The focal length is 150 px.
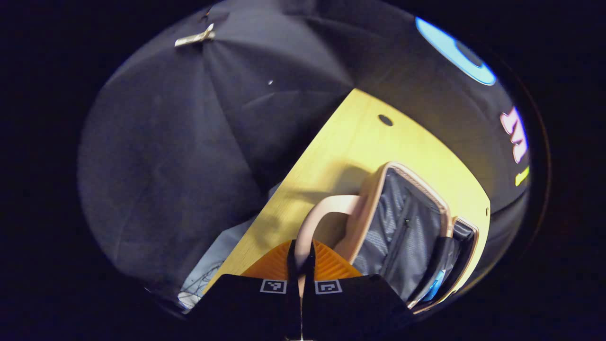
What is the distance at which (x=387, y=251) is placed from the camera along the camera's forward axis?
7.35 inches

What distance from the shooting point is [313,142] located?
0.991 feet

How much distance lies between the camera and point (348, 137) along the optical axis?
0.33 meters

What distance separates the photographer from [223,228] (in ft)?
2.21

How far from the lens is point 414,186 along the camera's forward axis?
0.701ft

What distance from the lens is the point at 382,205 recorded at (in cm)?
21.5

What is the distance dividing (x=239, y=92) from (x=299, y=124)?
25.9 centimetres

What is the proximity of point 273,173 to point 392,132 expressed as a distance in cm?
45.8

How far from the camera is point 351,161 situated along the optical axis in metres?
0.29

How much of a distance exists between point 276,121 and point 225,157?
20.7 centimetres

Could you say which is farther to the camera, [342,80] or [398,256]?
[342,80]

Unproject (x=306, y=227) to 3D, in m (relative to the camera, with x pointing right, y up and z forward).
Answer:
(0.003, -0.056, 0.129)

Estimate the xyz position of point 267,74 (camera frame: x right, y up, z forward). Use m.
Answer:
(-0.099, 0.311, 0.333)

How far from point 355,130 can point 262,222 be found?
0.31 metres

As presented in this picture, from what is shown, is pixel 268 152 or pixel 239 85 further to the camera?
pixel 268 152

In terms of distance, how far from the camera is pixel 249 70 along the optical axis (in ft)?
0.96

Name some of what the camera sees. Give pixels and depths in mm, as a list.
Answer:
- yellow table [341, 142]: 314 mm

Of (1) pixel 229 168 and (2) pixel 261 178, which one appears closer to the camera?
(1) pixel 229 168
